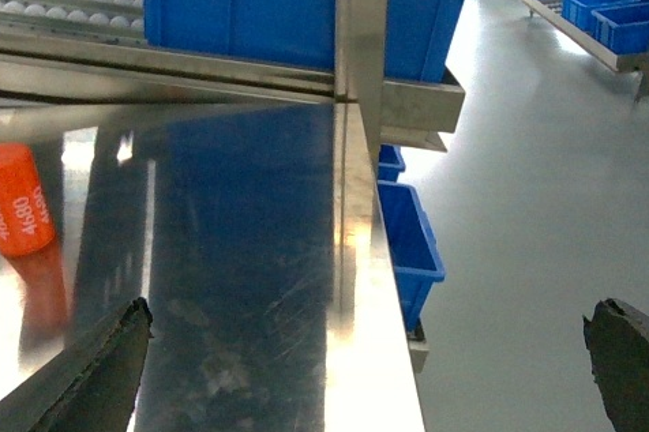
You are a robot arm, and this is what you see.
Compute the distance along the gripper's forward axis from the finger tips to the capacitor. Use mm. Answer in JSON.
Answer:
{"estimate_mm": 288}
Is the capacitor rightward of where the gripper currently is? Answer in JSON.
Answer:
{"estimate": false}
